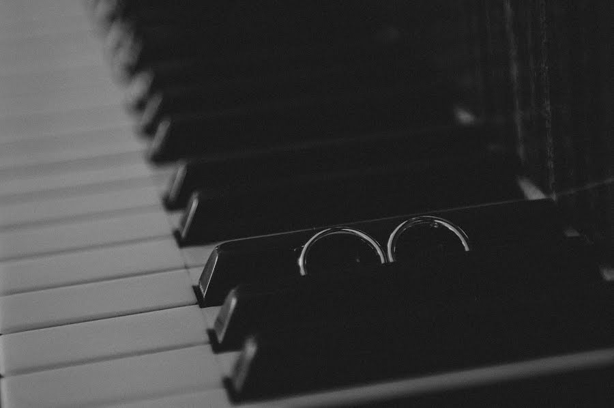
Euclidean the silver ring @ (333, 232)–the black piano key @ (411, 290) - 2.5 centimetres.
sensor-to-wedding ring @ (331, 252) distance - 38.9 centimetres.
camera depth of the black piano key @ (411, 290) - 35.5 centimetres.
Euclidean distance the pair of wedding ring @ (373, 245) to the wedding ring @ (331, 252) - 2.6 centimetres.
